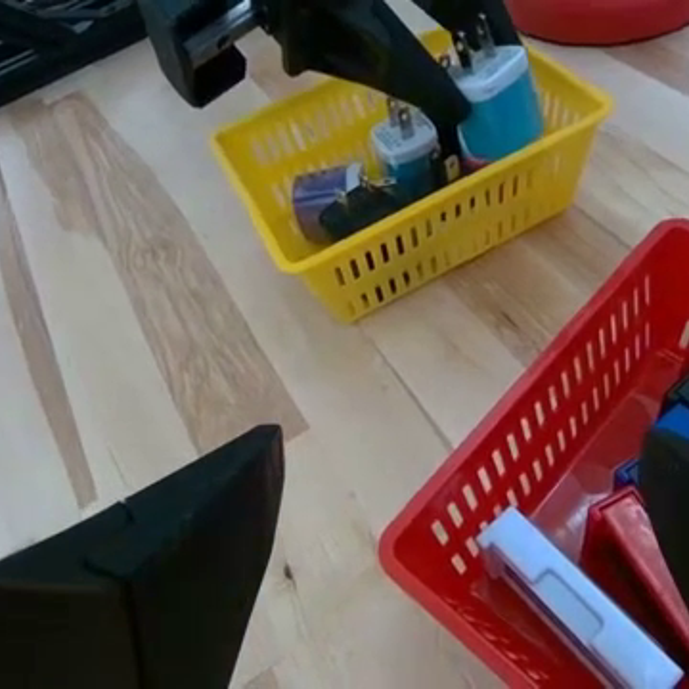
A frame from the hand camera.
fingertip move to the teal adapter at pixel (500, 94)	right: 3 cm / up: 6 cm / forward: 16 cm
